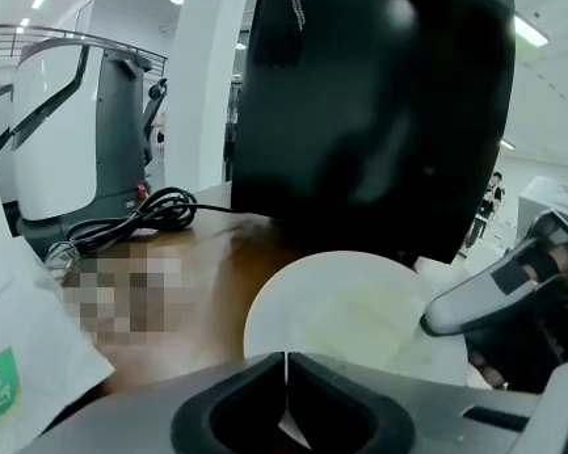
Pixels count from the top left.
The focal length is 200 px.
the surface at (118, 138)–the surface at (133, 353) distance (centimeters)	157.7
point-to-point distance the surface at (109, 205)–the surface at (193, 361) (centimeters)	154.6
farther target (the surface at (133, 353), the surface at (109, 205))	surface at (109, 205)
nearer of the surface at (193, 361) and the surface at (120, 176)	surface at (193, 361)
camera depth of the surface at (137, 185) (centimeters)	135.0
